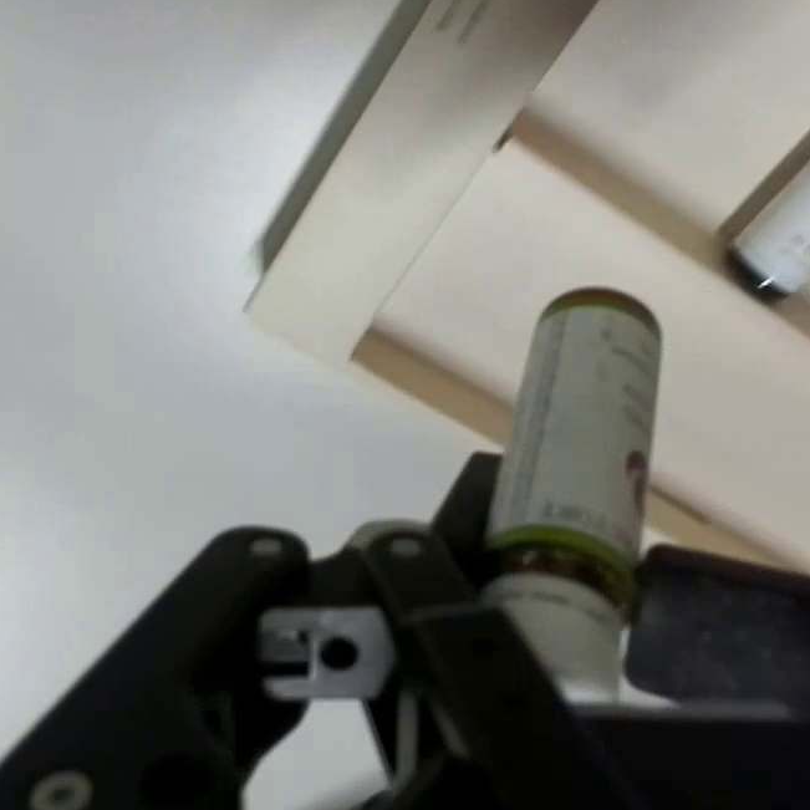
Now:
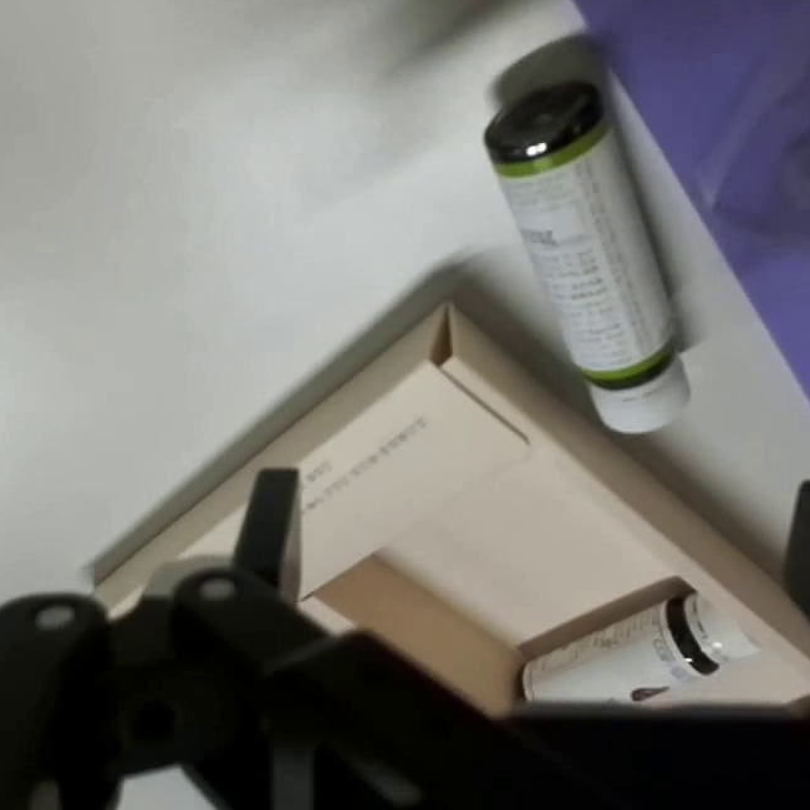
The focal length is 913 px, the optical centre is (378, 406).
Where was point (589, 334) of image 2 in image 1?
out of view
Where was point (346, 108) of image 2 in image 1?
out of view
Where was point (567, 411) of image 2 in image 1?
out of view
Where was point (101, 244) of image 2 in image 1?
out of view
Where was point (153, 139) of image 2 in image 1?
out of view
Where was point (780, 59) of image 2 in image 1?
out of view
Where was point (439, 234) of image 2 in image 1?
out of view
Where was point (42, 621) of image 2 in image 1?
on the gripper
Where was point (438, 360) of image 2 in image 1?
out of view
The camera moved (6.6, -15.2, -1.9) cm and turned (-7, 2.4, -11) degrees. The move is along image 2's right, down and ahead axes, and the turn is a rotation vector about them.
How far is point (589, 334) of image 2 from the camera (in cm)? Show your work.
Match in image 1: out of view, so can't triangulate
Depth ≈ 20.8 cm
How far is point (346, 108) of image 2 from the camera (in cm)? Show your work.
Match in image 1: out of view, so can't triangulate
Depth ≈ 19.3 cm
